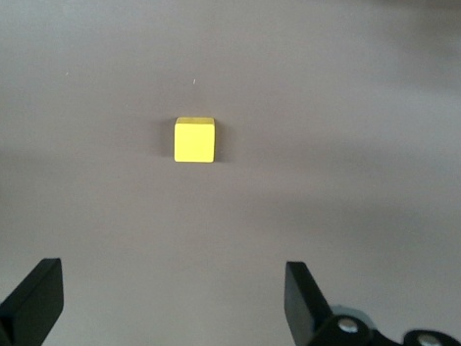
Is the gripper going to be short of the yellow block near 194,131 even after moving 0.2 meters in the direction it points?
Yes
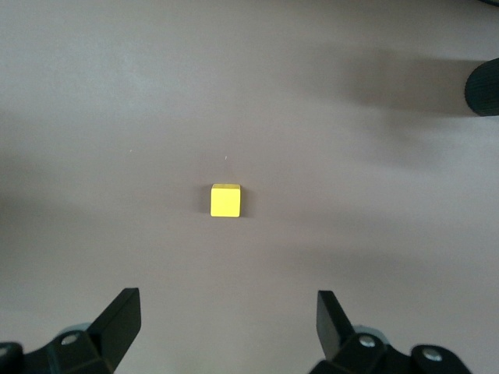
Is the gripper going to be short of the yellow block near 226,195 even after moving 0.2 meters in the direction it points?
Yes
